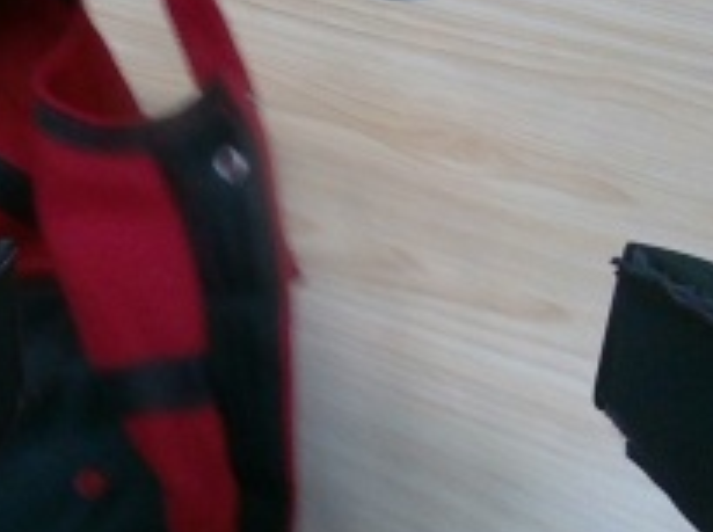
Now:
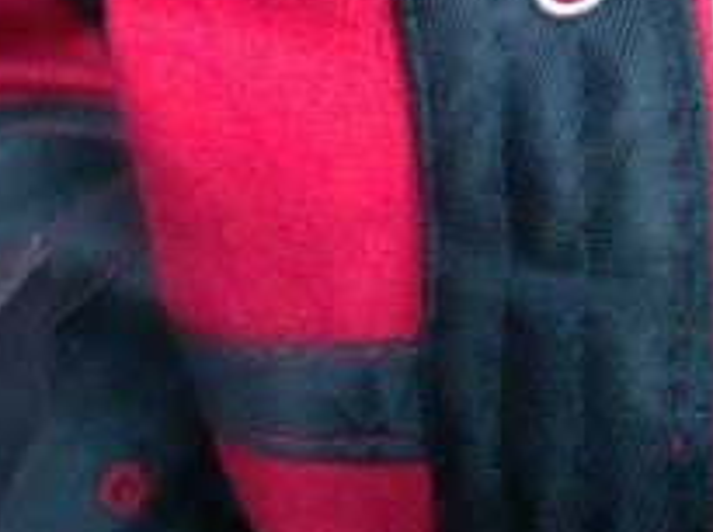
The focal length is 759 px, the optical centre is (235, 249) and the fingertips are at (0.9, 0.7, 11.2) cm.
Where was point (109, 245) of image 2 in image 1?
[65, 342]
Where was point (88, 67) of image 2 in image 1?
[41, 258]
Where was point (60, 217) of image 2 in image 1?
[36, 332]
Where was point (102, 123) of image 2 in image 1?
[52, 287]
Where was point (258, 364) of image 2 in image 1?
[133, 377]
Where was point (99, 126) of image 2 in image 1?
[51, 289]
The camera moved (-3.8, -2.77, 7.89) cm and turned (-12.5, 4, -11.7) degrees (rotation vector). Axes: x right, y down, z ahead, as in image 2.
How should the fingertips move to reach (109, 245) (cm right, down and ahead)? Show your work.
Match in image 1: (65, 342)
Lens distortion: small
Corrected for the turn = (65, 342) rotated by (12.5, -4, 11.7) degrees = (9, 134)
Parallax in y = 134 - 245 = -111 px
Pixels from centre = 134 - 249 = -115 px
Depth = (focal length * move down - pixels from centre * move ahead) / parallax = (759 * (-2.77) - (-115) * 7.89) / (-111) = (-2102.43 - (-907.35)) / (-111) = -1195.08 / (-111) = 10.8 cm
Right of the camera = (x - centre x) * depth / focal length = (109 - 235) * 10.8 / 759 = -1.8 cm
Down from the camera = (y - centre y) * depth / focal length = (245 - 249) * 10.8 / 759 = -0.1 cm
Offset = (right, down, depth) - fingertips = (-1.8, -0.1, 10.8) - (0.9, 0.7, 11.2) = (-2.7, -0.8, -0.4) cm
Between the fingers? maybe
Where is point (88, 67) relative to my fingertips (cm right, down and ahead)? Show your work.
Match in image 1: (41, 258)
Lens distortion: small
Corrected for the turn = (41, 258) rotated by (12.5, -4, 11.7) degrees = (-3, 42)
Parallax in x = -3 - 88 = -91 px
Pixels from centre = -3 - 235 = -238 px
Depth = (focal length * move right - pixels from centre * move ahead) / parallax = (759 * (-3.8) - (-238) * 7.89) / (-91) = (-2884.2 - (-1877.82)) / (-91) = -1006.38 / (-91) = 11.1 cm
Right of the camera = (x - centre x) * depth / focal length = (88 - 235) * 11.1 / 759 = -2.1 cm
Down from the camera = (y - centre y) * depth / focal length = (67 - 249) * 11.1 / 759 = -2.7 cm
Offset = (right, down, depth) - fingertips = (-2.1, -2.7, 11.1) - (0.9, 0.7, 11.2) = (-3.0, -3.4, -0.1) cm
Between the fingers? no
